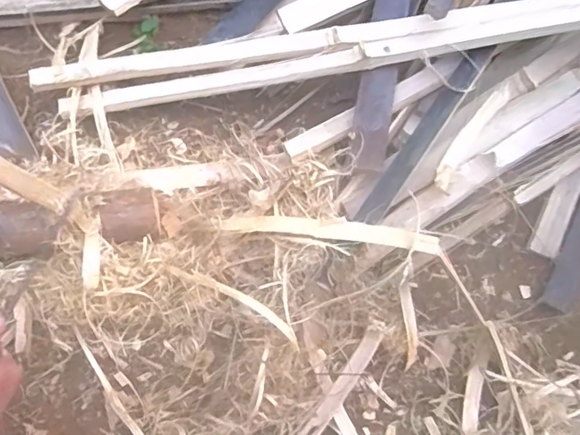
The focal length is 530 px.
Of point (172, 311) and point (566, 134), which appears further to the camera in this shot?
point (566, 134)

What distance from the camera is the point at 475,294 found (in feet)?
2.241

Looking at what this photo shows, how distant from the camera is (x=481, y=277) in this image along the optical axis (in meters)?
0.695

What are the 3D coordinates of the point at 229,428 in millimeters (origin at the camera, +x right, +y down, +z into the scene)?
(-65, 226, 560)

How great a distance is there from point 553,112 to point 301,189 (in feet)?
1.176

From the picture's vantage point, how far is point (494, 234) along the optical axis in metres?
0.716

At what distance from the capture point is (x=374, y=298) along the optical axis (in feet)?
2.142

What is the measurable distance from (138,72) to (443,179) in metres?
0.423

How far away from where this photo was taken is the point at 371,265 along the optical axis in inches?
26.18

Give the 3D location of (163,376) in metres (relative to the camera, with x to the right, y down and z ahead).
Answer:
(-0.150, 0.188, 0.616)

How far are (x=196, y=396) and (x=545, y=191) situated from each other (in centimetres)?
51.3

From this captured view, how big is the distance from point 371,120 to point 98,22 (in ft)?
1.346

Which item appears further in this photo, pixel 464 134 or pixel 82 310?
pixel 464 134

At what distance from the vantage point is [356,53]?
68.5 centimetres

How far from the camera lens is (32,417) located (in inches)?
22.90

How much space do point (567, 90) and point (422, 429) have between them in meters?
0.485

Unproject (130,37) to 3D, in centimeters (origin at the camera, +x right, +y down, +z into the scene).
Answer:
(-23.5, -26.5, 76.0)

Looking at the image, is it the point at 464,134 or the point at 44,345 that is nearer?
the point at 44,345

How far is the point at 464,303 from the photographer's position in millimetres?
676

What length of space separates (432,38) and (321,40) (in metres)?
0.141

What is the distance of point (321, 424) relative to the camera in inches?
23.53
